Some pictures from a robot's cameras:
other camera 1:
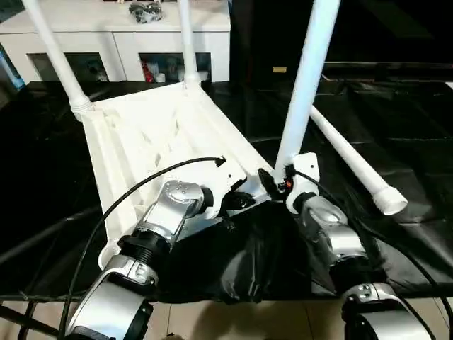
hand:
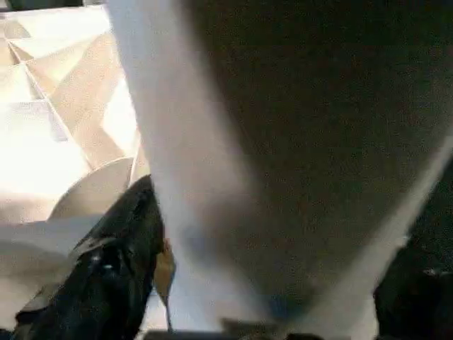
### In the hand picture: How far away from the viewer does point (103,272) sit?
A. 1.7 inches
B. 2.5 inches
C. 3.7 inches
B.

